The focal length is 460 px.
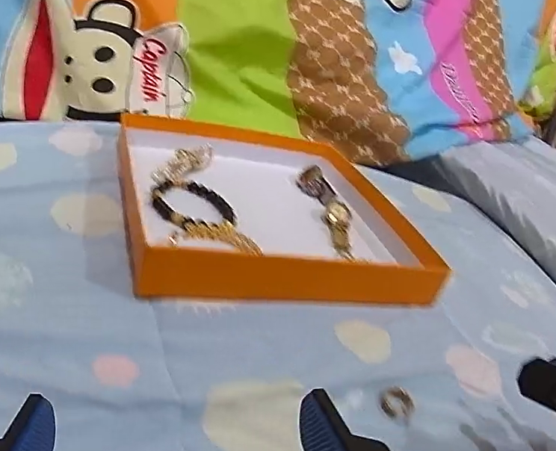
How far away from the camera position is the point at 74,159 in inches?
13.17

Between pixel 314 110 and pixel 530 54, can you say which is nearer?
pixel 314 110

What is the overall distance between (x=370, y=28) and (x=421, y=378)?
0.55 m

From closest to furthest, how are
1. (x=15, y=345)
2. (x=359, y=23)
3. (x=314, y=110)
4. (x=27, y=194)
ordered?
(x=15, y=345) → (x=27, y=194) → (x=314, y=110) → (x=359, y=23)

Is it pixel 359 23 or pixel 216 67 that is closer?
pixel 216 67

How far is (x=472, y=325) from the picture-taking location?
1.011ft

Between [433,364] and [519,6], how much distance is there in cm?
89.2

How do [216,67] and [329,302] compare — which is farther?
[216,67]

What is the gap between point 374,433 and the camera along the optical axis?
0.20 metres

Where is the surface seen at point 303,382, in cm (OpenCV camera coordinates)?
(1.4, 7.5, 21.3)

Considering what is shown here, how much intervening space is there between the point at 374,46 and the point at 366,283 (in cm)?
46.6

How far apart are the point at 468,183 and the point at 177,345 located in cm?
47.3

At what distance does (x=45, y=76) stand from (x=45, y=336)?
34.4 cm

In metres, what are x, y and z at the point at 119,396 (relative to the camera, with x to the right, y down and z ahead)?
(-0.064, 0.071, 0.172)

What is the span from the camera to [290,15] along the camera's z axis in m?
0.56

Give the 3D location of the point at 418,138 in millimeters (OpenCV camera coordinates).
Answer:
(193, -118, 595)

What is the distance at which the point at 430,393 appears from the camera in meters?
0.23

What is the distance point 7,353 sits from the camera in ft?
0.55

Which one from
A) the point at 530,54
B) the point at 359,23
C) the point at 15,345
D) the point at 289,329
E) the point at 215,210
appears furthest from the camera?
the point at 530,54

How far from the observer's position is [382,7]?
0.65 meters

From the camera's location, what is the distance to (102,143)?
14.59 inches

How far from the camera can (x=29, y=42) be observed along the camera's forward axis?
40.9 cm

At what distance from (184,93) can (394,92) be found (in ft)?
0.98
